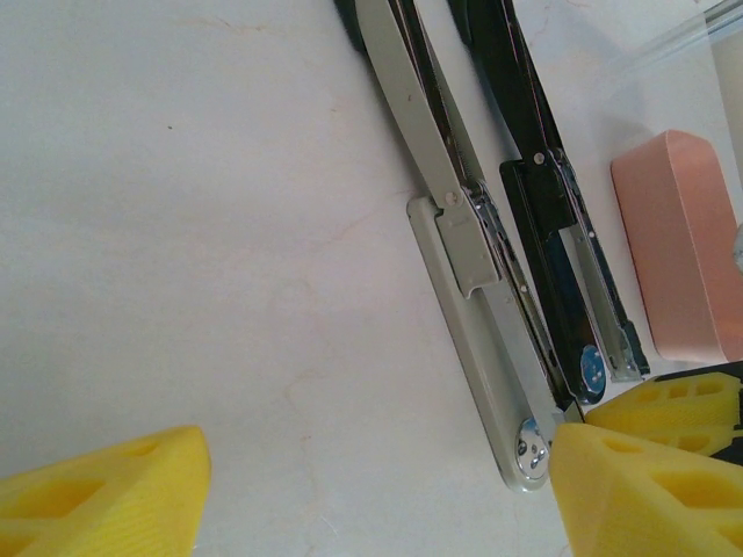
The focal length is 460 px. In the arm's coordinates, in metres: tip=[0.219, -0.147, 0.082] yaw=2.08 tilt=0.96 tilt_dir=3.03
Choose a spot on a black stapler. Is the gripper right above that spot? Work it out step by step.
Black stapler: pixel (545, 196)
Where the gripper would land: (241, 435)
Gap right in the image ≈ 0.161 m
Gap up in the image ≈ 0.122 m
Image right, in the arm's axes = (cos(yaw), sin(yaw)) = (cos(2.08), sin(2.08)) = (-0.487, 0.873)
Image up, in the arm's axes = (-sin(yaw), cos(yaw)) = (-0.873, -0.487)
Move = gap right · image right + gap up · image up = 0.161 · (-0.487, 0.873) + 0.122 · (-0.873, -0.487) = (-0.185, 0.081) m
New position = tip + move = (0.219, -0.147) + (-0.185, 0.081) = (0.034, -0.066) m
Length of the move = √((-0.185)² + 0.081²) = 0.202 m
Lined up (within 0.02 m)? 0.202 ≥ 0.02, so no
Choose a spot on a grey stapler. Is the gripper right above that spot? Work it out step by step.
Grey stapler: pixel (464, 277)
Where the gripper would land: (241, 435)
Gap right in the image ≈ 0.093 m
Gap up in the image ≈ 0.065 m
Image right, in the arm's axes = (cos(yaw), sin(yaw)) = (cos(2.08), sin(2.08)) = (-0.487, 0.873)
Image up, in the arm's axes = (-sin(yaw), cos(yaw)) = (-0.873, -0.487)
Move = gap right · image right + gap up · image up = 0.093 · (-0.487, 0.873) + 0.065 · (-0.873, -0.487) = (-0.102, 0.050) m
New position = tip + move = (0.219, -0.147) + (-0.102, 0.050) = (0.117, -0.097) m
Length of the move = √((-0.102)² + 0.050²) = 0.114 m
Lined up (within 0.02 m)? 0.114 ≥ 0.02, so no
